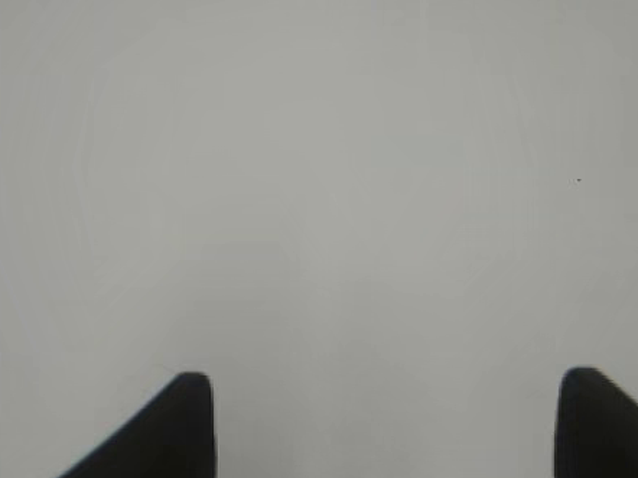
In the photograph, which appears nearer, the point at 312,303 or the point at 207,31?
the point at 312,303

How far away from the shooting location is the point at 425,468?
0.36 metres

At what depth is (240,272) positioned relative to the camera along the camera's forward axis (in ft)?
1.44

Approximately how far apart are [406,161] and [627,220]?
155 millimetres

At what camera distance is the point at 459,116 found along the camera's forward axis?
0.53 meters

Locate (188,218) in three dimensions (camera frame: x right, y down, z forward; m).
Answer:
(-0.084, -0.013, 0.468)

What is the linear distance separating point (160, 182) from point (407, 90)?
8.06 inches

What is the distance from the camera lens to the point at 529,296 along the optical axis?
0.42m

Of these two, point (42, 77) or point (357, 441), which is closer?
point (357, 441)

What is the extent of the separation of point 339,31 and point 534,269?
28.9 centimetres

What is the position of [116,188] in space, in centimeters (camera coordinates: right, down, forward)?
(-13.5, -3.4, 48.7)

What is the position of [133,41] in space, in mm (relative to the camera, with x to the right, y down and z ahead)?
(-153, -164, 599)

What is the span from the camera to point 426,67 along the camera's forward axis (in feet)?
1.89

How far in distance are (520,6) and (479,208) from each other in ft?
0.87

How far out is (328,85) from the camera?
56.0 cm

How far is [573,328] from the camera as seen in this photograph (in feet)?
1.34

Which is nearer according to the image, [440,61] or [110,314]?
[110,314]

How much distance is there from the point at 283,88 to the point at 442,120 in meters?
0.13

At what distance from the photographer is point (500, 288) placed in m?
0.43

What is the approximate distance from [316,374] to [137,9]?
1.305 feet

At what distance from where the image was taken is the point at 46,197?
1.581ft
